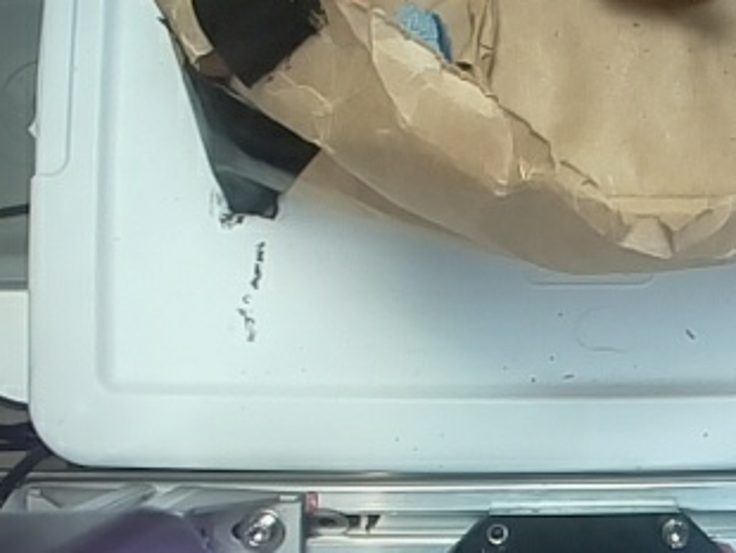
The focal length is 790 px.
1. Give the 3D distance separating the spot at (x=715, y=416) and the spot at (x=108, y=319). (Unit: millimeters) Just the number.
222
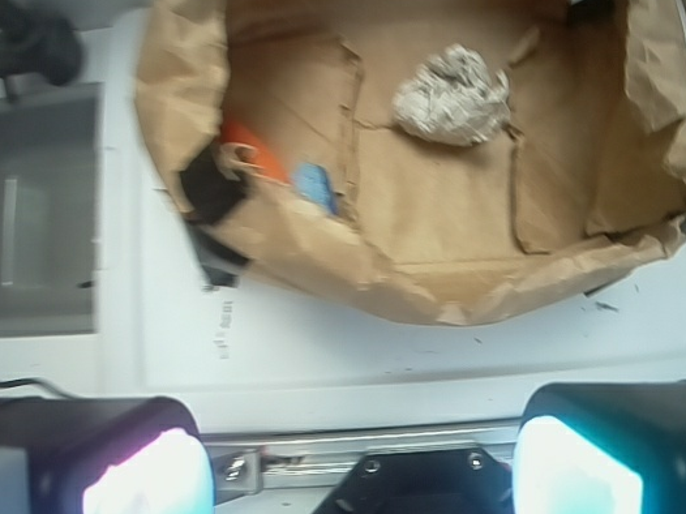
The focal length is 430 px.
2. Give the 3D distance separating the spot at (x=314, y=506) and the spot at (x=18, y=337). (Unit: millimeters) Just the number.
238
